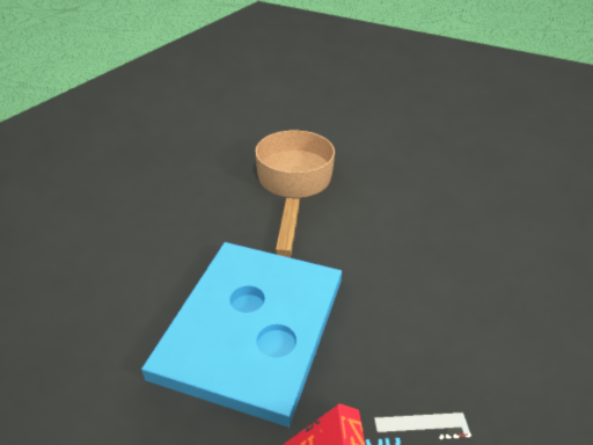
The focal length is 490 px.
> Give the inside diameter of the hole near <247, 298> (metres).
0.022 metres.
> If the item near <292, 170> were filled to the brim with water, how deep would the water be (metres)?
0.020 metres.
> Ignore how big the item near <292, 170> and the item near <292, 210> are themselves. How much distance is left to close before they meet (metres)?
0.010 metres.
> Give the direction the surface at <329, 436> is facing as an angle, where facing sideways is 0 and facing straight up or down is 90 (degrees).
35 degrees.
